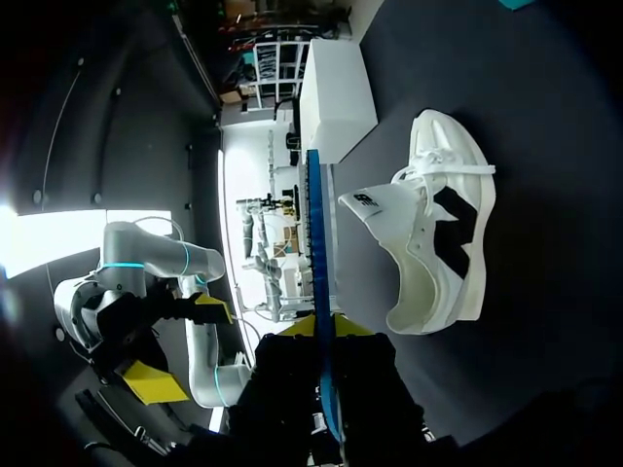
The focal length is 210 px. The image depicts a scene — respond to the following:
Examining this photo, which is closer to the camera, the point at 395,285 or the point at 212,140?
the point at 395,285

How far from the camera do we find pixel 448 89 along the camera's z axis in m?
0.193

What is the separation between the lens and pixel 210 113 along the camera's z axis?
3.567 meters

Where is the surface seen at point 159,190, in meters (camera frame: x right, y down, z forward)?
(-3.106, -0.917, 2.788)

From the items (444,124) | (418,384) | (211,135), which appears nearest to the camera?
(444,124)

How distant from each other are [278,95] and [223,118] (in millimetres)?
1558

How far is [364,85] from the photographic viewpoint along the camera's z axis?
0.399 metres

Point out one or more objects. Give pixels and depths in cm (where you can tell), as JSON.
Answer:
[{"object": "shoe", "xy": [438, 233], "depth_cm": 18.6}, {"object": "insole", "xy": [315, 243]}]

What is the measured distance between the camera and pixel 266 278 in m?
1.831

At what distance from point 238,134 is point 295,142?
1865 millimetres

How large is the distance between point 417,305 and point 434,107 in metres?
0.290

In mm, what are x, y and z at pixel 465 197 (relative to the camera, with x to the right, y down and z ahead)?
(149, -44, 179)

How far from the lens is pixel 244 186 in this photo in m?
4.322

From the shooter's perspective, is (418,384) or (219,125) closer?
(418,384)

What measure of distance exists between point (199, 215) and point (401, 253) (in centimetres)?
506.7

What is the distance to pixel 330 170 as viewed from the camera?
3.001ft

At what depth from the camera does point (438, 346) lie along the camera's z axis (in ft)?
0.931

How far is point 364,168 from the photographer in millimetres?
543
